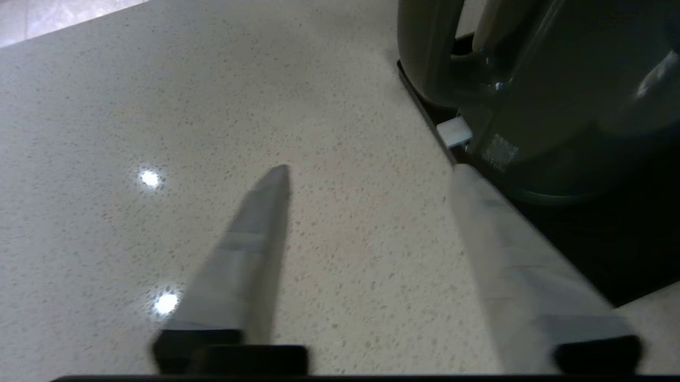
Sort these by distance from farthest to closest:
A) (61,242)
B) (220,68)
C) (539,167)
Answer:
(220,68), (61,242), (539,167)

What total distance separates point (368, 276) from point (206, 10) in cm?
36.9

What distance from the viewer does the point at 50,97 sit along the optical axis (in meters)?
0.385

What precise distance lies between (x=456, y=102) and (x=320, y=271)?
0.155 meters

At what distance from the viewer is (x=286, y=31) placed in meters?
0.386

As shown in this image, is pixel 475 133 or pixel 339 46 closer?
pixel 475 133

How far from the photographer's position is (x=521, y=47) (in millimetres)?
172

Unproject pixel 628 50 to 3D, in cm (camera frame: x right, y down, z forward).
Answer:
(12.2, -5.9, 14.9)

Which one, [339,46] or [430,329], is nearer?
[430,329]

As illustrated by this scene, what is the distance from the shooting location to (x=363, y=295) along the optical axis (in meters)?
0.259

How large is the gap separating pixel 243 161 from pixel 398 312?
0.610 ft

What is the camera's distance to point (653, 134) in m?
0.187

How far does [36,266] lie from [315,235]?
9.48 inches

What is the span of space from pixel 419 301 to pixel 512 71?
162mm

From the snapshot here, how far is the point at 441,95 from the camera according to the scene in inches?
7.49

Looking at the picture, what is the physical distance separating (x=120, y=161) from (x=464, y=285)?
326 millimetres

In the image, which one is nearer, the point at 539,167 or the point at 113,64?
the point at 539,167

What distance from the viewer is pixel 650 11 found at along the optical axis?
13.4 centimetres

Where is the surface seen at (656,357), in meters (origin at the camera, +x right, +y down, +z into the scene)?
(0.203, 0.107, 0.225)

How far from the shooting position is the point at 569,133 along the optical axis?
0.647ft

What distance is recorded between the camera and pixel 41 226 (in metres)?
0.312

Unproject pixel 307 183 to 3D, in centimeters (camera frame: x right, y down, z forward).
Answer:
(-2.8, -0.6, 30.4)

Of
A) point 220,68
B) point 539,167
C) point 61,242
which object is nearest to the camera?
point 539,167
